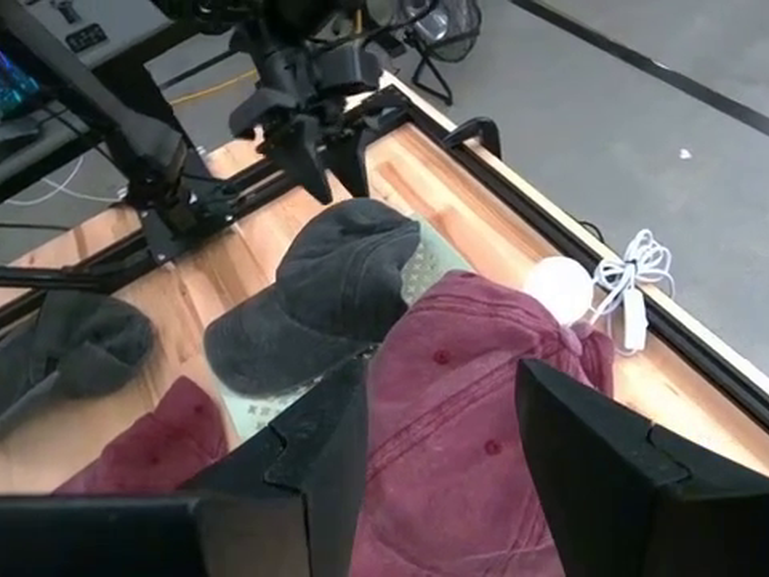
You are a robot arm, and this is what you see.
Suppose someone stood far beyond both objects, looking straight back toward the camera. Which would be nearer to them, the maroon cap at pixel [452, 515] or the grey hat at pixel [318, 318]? the grey hat
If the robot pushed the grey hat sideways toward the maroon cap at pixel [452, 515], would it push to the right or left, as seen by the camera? right
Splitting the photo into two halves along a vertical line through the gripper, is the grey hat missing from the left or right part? right
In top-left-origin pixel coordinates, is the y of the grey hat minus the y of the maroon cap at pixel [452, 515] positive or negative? negative
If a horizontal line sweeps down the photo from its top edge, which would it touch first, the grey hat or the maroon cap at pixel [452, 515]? the grey hat
